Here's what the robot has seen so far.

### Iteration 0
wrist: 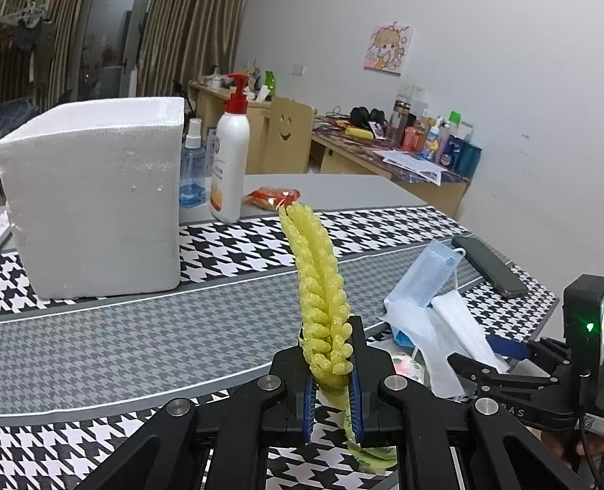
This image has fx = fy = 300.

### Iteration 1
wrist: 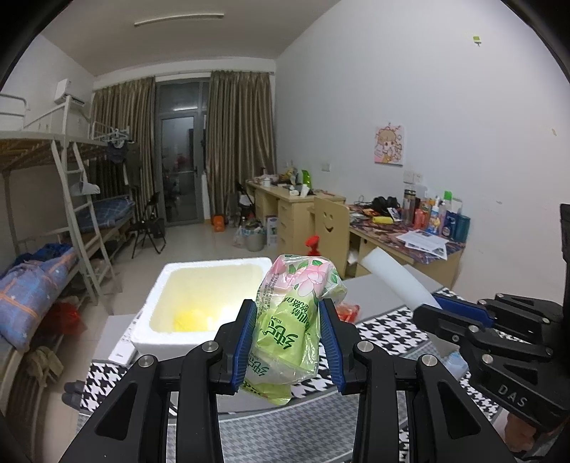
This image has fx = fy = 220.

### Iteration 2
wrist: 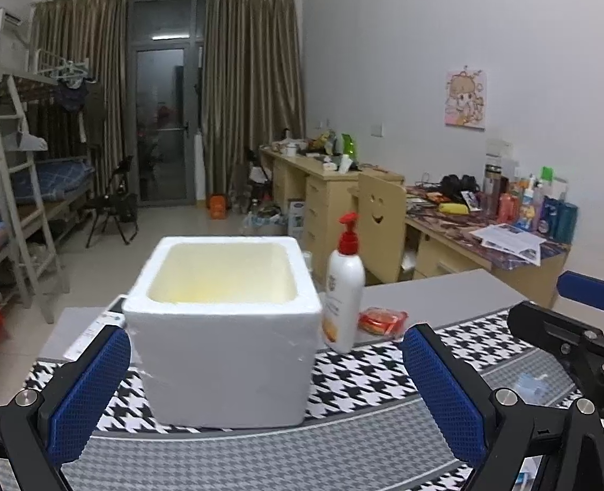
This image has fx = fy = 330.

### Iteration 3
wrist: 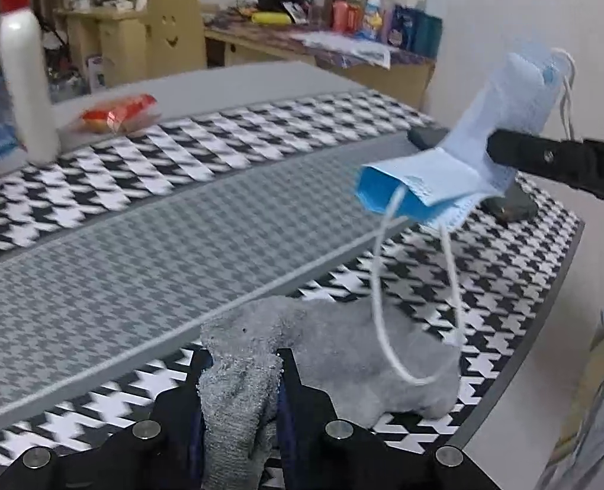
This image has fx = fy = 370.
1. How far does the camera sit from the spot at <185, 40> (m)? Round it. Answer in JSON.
{"result_m": 0.9}
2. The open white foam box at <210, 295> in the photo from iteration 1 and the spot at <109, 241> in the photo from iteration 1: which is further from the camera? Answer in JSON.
{"result": "spot at <109, 241> in the photo from iteration 1"}
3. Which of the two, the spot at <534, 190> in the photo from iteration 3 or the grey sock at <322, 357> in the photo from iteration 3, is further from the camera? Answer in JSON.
{"result": "spot at <534, 190> in the photo from iteration 3"}
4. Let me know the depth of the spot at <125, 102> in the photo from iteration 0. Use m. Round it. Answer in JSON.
{"result_m": 0.3}
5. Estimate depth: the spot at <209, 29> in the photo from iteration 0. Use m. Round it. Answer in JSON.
{"result_m": 2.8}
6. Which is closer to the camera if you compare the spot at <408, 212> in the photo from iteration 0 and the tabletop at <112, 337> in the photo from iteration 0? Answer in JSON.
{"result": "tabletop at <112, 337> in the photo from iteration 0"}
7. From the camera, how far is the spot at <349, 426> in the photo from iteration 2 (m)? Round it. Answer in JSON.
{"result_m": 0.3}
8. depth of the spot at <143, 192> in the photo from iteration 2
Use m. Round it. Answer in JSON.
{"result_m": 3.7}
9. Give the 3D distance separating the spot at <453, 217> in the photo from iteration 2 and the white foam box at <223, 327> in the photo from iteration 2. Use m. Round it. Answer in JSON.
{"result_m": 1.1}
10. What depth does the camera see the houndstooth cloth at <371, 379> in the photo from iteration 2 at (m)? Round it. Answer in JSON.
{"result_m": 0.4}
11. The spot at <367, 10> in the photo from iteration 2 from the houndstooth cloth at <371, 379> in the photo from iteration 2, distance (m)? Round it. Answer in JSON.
{"result_m": 2.6}
